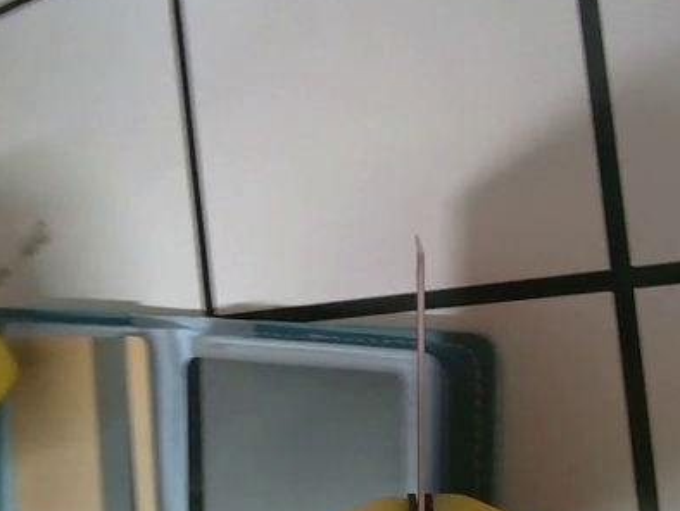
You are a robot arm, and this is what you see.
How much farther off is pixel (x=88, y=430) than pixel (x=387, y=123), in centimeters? about 4.5 cm
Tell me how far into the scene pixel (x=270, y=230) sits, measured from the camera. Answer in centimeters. about 16.3 cm
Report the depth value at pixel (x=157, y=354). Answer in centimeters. about 17.7 cm
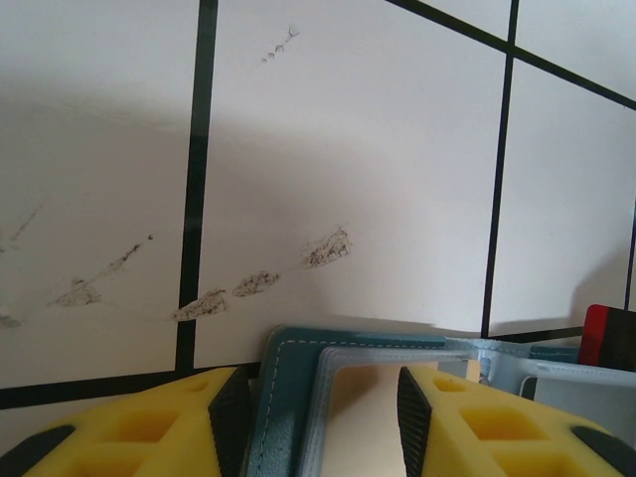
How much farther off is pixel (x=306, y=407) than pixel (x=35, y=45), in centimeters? about 2.7 cm
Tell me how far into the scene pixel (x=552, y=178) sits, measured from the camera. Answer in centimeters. about 14.8 cm
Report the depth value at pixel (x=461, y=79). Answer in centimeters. about 12.1 cm
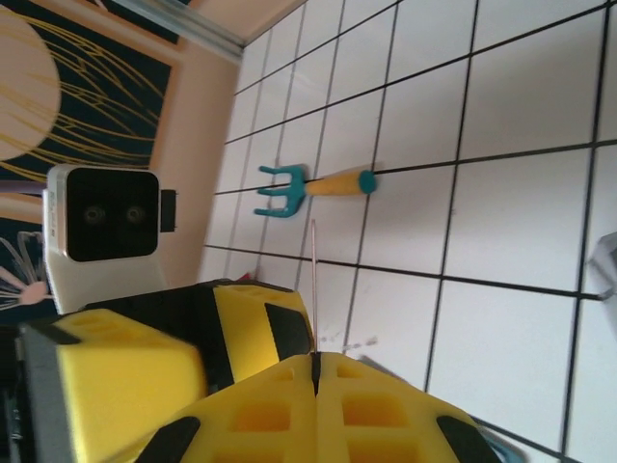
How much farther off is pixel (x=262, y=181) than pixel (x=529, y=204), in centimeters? about 31.7 cm
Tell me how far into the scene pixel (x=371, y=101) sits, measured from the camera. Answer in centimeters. about 42.9 cm
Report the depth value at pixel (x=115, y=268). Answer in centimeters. about 18.0 cm
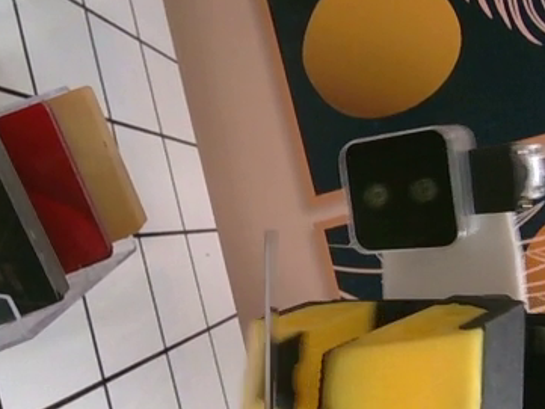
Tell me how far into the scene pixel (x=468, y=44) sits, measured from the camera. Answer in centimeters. about 69.5 cm
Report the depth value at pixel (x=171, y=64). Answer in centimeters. about 69.1 cm
